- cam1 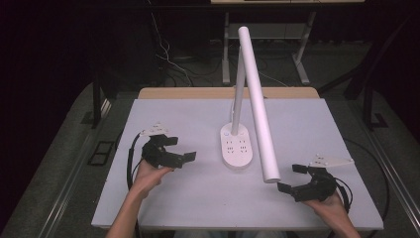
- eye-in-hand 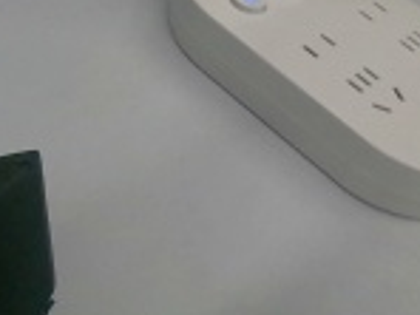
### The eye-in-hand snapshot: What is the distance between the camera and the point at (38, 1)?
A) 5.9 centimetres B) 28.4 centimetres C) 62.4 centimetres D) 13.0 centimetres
B

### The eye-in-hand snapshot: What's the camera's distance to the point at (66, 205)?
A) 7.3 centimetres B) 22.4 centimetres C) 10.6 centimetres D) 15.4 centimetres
B

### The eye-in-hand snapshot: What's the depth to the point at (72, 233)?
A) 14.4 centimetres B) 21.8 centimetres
B

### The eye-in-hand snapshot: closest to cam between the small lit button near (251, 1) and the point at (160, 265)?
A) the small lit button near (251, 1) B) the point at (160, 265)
B

